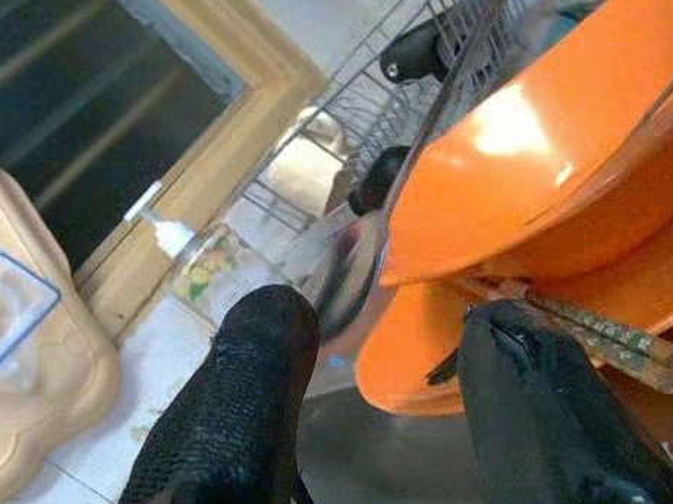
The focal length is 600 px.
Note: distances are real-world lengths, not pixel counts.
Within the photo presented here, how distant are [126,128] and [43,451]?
40.3 centimetres

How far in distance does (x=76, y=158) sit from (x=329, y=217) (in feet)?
1.007

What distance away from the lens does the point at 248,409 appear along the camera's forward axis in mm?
65

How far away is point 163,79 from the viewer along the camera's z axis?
783mm

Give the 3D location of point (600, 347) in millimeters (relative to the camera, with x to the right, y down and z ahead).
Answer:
(86, 32, 193)

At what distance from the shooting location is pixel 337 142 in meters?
0.603

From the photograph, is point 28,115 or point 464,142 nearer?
point 464,142

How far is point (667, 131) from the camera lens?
0.181 meters

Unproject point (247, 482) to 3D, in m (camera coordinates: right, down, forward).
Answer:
(-0.009, 0.023, 0.059)

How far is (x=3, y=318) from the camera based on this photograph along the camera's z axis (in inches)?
18.91

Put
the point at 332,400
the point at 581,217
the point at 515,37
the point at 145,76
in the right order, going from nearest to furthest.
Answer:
the point at 581,217, the point at 332,400, the point at 515,37, the point at 145,76

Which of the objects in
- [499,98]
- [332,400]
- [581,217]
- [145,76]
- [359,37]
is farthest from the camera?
[359,37]

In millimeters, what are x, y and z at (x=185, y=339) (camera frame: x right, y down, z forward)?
(-155, 90, 602)

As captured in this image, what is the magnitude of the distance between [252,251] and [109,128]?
32.2 centimetres

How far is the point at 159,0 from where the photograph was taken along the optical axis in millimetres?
797

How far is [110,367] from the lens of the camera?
54.0 cm

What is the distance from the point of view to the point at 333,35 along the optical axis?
2.862 ft

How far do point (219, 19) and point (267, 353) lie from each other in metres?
0.806

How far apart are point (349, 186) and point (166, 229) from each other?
0.644ft

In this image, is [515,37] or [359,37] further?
[359,37]

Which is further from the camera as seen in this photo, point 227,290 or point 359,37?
point 359,37

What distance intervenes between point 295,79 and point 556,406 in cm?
78.8

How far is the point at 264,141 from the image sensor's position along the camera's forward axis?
2.447 feet
